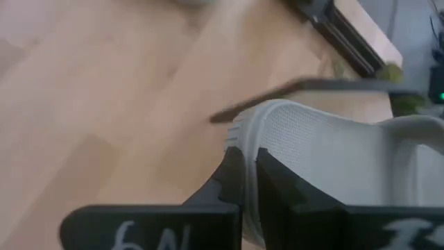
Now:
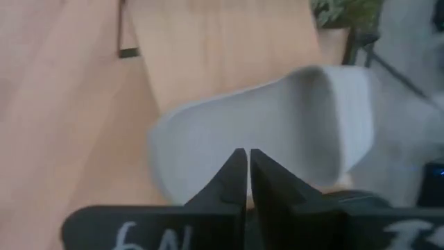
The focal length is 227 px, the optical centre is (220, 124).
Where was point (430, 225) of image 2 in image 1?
on the gripper
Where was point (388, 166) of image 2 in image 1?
hidden
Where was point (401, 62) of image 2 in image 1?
hidden
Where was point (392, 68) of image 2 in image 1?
hidden
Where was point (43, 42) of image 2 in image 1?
[148, 113]
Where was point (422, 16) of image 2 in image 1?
[419, 90]
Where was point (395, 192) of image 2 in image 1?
out of view
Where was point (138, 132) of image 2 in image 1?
hidden
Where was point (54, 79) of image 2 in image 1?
[151, 148]
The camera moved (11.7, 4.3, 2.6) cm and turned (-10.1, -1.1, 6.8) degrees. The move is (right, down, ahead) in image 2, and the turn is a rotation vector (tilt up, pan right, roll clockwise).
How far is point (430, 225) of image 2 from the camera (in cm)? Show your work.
Same point in image 1: it moves with the camera, so can't triangulate
Depth ≈ 3.5 cm
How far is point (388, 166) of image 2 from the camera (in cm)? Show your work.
Same point in image 1: hidden, so can't triangulate
Depth ≈ 199.1 cm
